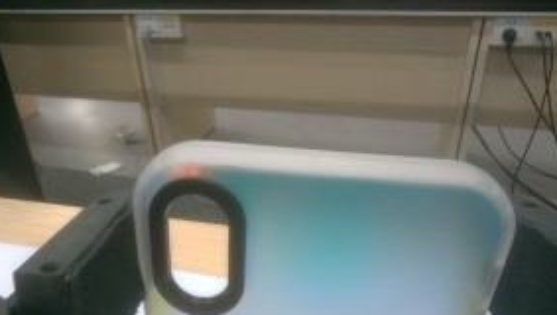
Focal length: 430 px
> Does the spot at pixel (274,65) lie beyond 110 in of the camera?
No.
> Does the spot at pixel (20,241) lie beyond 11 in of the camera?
Yes.
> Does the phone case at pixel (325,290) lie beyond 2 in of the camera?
Yes.
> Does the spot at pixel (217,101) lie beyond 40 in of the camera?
Yes.
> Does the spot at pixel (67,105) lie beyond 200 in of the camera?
No.
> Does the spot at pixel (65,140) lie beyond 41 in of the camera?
Yes.
